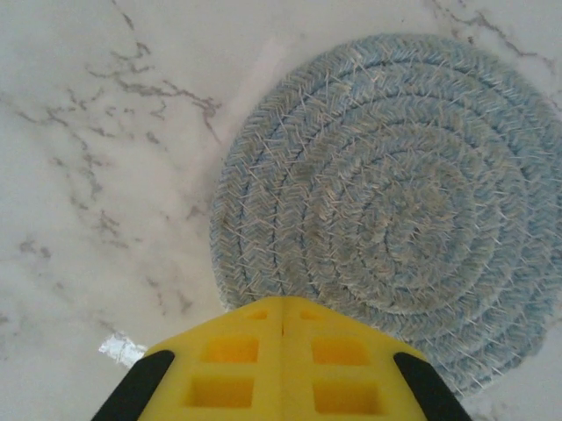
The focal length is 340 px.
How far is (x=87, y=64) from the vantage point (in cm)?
9.2

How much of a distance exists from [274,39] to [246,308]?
72mm

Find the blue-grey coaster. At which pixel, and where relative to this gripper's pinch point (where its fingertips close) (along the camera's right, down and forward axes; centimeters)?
(395, 202), offset (3.2, -3.2, 0.4)

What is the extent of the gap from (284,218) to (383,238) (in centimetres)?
2.9

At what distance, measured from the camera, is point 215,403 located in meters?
0.062

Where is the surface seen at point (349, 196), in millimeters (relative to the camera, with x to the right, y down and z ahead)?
(20, -3, 98)

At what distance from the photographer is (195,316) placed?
0.097 meters

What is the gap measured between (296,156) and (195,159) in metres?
0.028

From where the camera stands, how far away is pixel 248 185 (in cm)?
9.6

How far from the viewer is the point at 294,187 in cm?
9.7

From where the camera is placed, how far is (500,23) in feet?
0.325

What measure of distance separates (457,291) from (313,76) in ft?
0.248

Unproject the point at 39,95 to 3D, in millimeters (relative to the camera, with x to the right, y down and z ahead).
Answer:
(-64, -31, 91)

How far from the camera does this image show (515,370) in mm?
105

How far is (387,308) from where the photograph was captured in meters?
0.100
